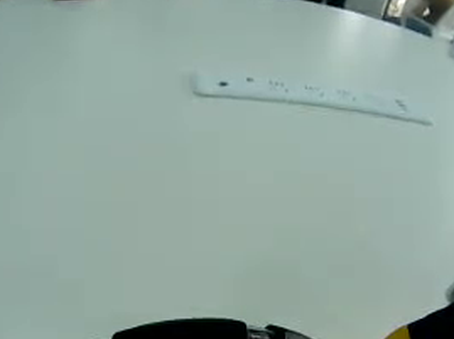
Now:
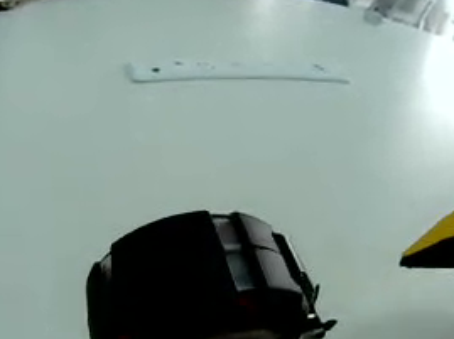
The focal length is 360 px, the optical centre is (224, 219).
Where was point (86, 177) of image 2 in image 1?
[125, 199]
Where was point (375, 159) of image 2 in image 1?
[446, 218]
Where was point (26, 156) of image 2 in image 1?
[66, 162]
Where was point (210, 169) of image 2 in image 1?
[264, 209]
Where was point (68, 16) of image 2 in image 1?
[142, 12]
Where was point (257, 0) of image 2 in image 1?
[340, 20]
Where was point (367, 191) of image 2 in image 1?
[432, 257]
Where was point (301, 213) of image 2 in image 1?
[356, 276]
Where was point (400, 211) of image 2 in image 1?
out of view
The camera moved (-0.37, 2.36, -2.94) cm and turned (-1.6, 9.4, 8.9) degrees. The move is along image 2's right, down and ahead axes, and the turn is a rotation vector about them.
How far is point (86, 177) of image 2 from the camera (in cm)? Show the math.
Same point in image 1: (125, 199)
Lens distortion: too large to triangulate
Depth ≈ 24.5 cm
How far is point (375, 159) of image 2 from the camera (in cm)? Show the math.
Same point in image 1: (446, 218)
Lens distortion: too large to triangulate
Depth ≈ 32.2 cm
